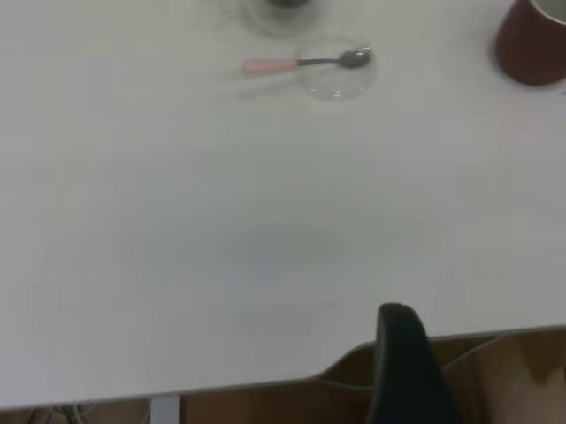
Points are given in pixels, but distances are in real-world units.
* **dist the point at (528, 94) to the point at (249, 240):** 33 centimeters
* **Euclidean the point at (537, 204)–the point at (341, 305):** 21 centimeters
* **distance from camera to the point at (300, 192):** 52 centimeters
